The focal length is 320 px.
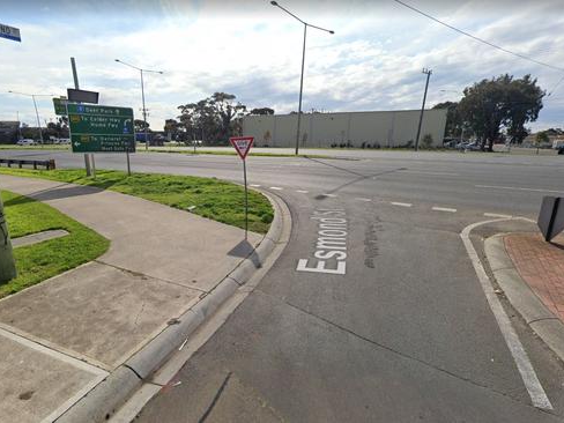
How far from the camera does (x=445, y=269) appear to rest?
488 centimetres

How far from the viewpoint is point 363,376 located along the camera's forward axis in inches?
107

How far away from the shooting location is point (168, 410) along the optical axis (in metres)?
2.31

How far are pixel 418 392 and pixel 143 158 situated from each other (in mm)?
30319

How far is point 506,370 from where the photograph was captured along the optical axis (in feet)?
9.42

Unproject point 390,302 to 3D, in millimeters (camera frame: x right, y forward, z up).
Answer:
(1266, 3939, -1077)

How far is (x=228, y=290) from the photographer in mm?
4053

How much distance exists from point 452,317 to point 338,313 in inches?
48.1

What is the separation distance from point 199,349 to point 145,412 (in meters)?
0.76

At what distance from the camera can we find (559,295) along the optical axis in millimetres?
4072

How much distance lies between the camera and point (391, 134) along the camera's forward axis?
66672 millimetres

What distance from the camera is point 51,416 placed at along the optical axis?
2.06m

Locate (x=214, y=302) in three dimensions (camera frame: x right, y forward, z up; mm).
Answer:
(-802, 3742, -1065)

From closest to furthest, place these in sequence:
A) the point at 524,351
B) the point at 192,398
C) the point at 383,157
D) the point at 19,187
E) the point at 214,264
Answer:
the point at 192,398, the point at 524,351, the point at 214,264, the point at 19,187, the point at 383,157

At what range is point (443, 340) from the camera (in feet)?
10.7

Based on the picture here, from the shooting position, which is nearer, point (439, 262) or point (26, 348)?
point (26, 348)

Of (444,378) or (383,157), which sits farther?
(383,157)

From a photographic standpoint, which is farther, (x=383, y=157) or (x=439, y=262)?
(x=383, y=157)

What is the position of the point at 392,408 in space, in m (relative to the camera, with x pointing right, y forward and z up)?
(0.79, 2.41, -1.43)

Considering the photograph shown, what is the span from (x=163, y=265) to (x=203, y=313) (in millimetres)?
1395

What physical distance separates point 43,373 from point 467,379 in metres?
3.39

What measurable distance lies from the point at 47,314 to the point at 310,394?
2730 millimetres

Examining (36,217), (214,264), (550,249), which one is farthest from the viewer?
(36,217)
